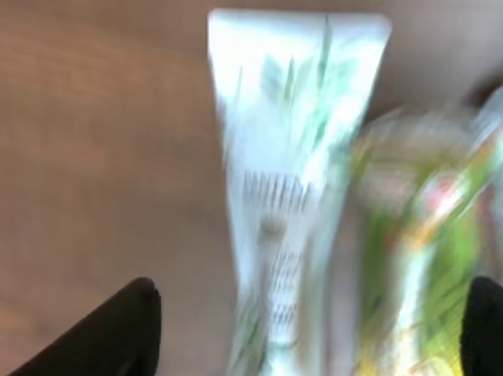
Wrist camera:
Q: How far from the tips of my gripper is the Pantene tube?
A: 13.7 cm
